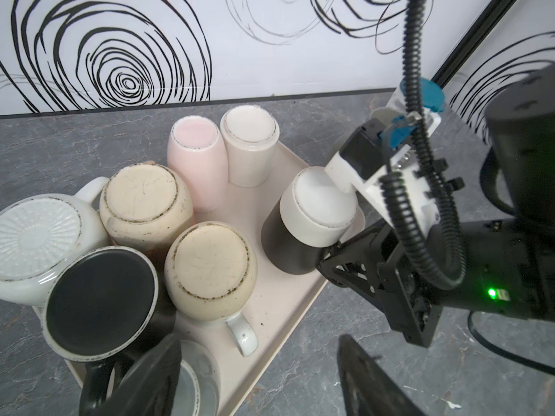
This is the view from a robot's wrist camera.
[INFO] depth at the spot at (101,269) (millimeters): 175
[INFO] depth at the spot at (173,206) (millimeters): 219
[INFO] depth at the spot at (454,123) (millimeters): 585
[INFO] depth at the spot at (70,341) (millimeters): 149
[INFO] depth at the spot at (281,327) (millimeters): 276
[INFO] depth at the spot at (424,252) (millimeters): 123
